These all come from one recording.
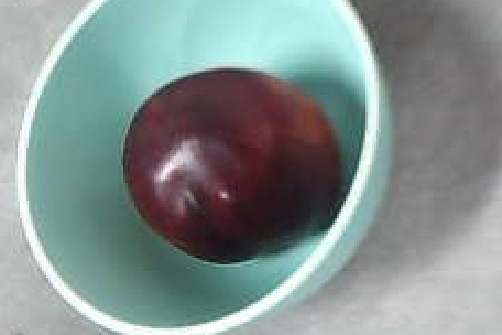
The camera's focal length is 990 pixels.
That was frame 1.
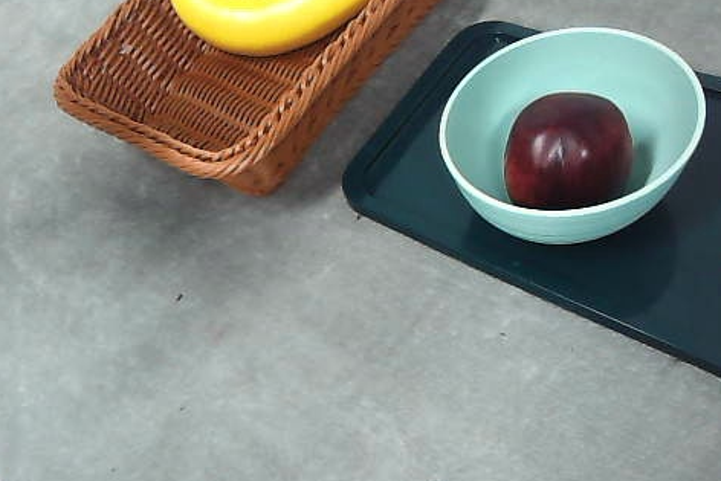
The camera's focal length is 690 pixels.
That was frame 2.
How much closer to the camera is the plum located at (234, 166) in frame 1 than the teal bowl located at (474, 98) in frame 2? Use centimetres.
9.3 cm
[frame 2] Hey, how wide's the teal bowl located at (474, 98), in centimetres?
12.0 cm
